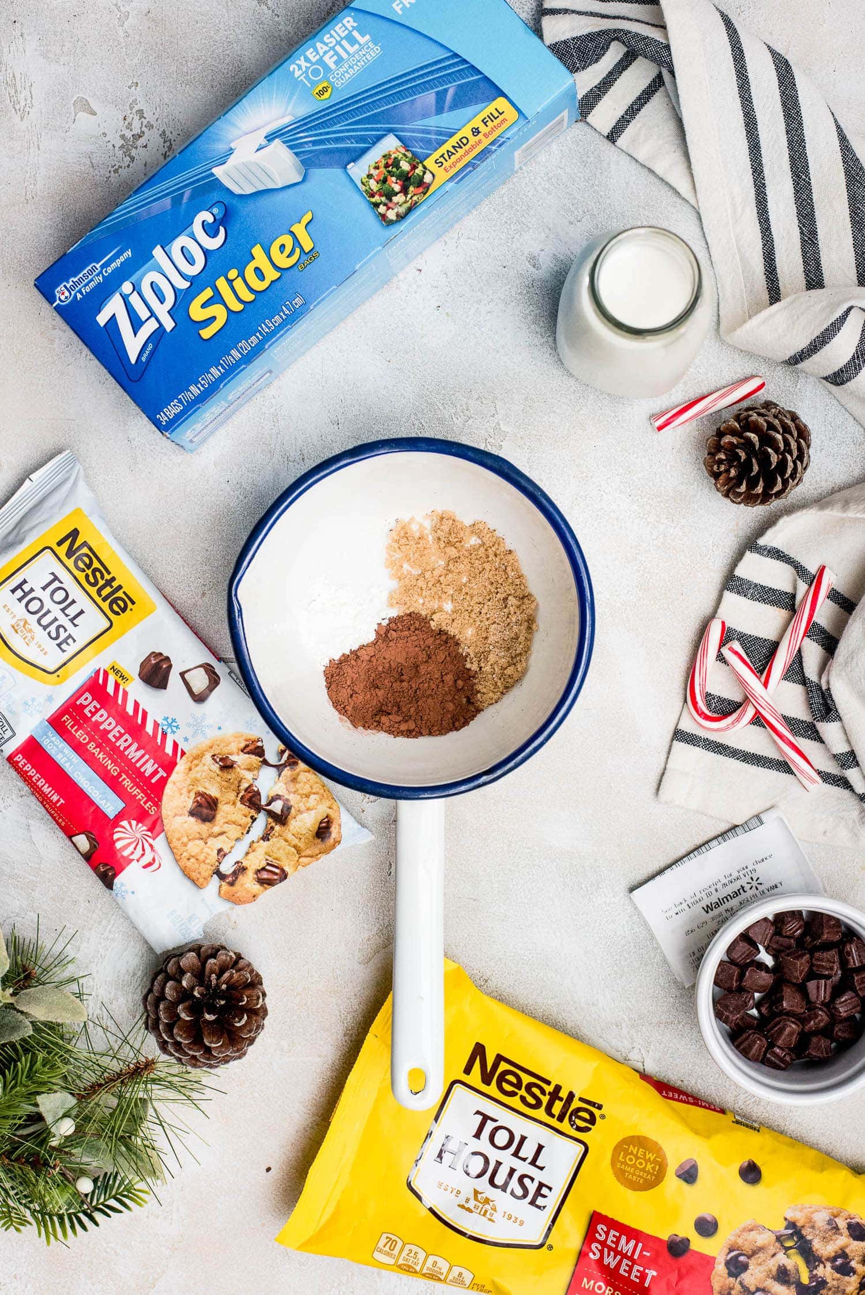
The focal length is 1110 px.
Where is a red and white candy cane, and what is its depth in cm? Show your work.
Pixel: (763, 680)
Edge pixels: (716, 732), (828, 569)
Size in pixels = sqrt((828 - 716)**2 + (732 - 569)**2) = 198 px
Real size ~ 8.8 cm
Depth = focal length * real size / size in pixels = 1110 * 8.8 / 198 = 49.3 cm
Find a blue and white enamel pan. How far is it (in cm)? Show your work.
Pixel: (378, 763)
Edge pixels: (394, 442), (430, 1105)
Size in pixels = sqrt((430 - 394)**2 + (1105 - 442)**2) = 664 px
Real size ~ 27.4 cm
Depth = focal length * real size / size in pixels = 1110 * 27.4 / 664 = 45.8 cm
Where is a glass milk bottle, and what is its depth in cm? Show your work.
Pixel: (634, 312)
Edge pixels: (609, 391), (659, 229)
Size in pixels = sqrt((659 - 609)**2 + (391 - 229)**2) = 170 px
Real size ~ 6.9 cm
Depth = focal length * real size / size in pixels = 1110 * 6.9 / 170 = 45.1 cm
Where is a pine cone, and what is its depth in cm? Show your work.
Pixel: (206, 1005)
Edge pixels: (176, 1058), (237, 953)
Size in pixels = sqrt((237 - 176)**2 + (1058 - 953)**2) = 121 px
Real size ~ 5.4 cm
Depth = focal length * real size / size in pixels = 1110 * 5.4 / 121 = 49.5 cm
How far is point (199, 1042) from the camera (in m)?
0.487
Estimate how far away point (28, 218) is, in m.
0.500
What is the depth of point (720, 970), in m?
0.485
